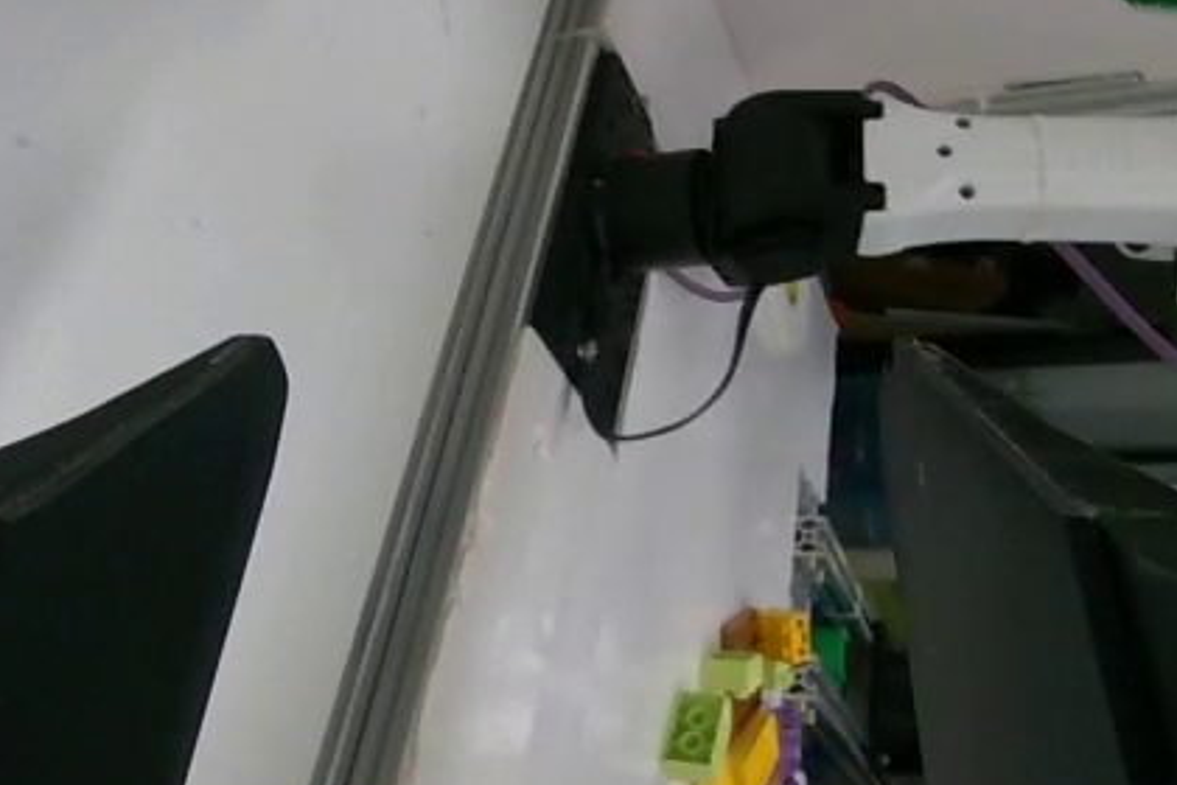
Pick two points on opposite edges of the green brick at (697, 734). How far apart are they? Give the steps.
Real span ~ 5.0 cm
Edges: (688, 780), (705, 695)
Span in pixels = sqrt((705 - 688)**2 + (780 - 695)**2) = 87 px
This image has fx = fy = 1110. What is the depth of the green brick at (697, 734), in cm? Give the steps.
Distance from the camera = focal length * real span / span in pixels = 1110 * 5.0 / 87 = 63.8 cm
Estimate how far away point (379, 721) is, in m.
0.392
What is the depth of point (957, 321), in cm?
434.7
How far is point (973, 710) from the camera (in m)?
0.104
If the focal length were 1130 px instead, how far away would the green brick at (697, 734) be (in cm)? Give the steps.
Distance from the camera = focal length * real span / span in pixels = 1130 * 5.0 / 87 = 64.9 cm
